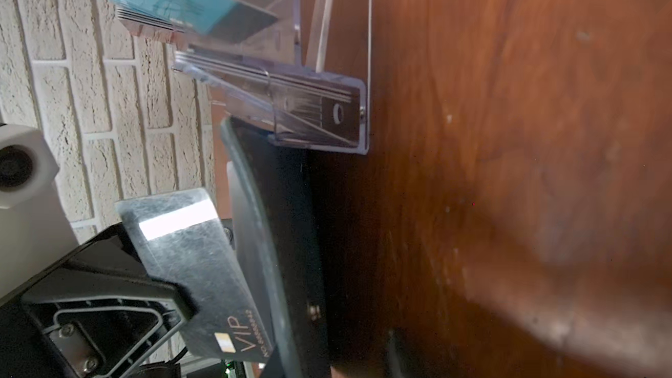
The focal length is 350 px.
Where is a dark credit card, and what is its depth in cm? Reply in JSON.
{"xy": [192, 272], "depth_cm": 15.5}
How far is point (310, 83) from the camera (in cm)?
10.4
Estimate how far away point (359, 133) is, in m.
0.11
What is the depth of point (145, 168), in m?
0.63
